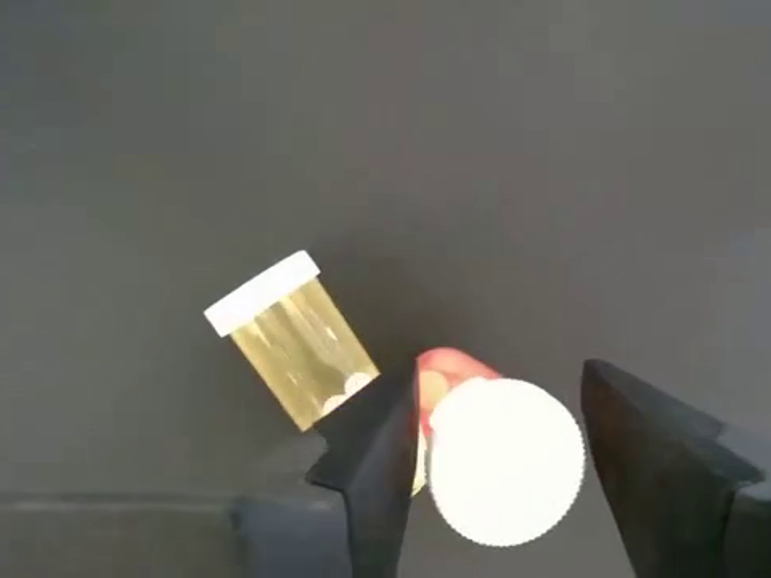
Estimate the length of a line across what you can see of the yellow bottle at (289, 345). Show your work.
Real size ≈ 2.3 cm
Edges: (256, 369), (339, 311)
Size in the image = √((339 - 256)² + (369 - 311)²) = 101 px
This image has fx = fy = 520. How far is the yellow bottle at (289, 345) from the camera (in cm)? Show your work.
Distance from the camera = focal length × real size / size in the image = 520 × 2.3 / 101 = 11.8 cm
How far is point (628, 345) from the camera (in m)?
0.153
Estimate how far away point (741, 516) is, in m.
0.054
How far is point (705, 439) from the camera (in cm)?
6.8
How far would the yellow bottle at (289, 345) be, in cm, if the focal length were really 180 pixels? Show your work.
Distance from the camera = focal length × real size / size in the image = 180 × 2.3 / 101 = 4.1 cm
